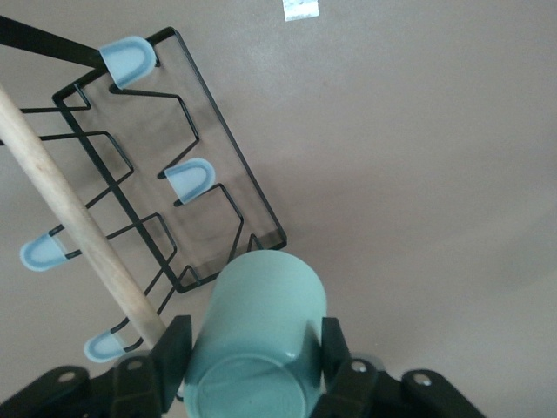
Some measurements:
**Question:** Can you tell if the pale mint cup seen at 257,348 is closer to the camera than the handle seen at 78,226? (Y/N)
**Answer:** Y

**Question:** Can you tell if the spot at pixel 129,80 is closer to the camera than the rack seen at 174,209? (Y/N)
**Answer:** Y

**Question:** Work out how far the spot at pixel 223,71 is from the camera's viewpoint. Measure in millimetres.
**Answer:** 307 millimetres

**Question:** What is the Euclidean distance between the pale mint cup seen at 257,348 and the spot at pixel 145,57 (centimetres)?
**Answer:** 15.3 centimetres

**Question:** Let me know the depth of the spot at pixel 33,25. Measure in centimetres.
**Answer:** 29.7 centimetres

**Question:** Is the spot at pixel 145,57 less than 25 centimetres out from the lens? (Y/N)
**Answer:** Y

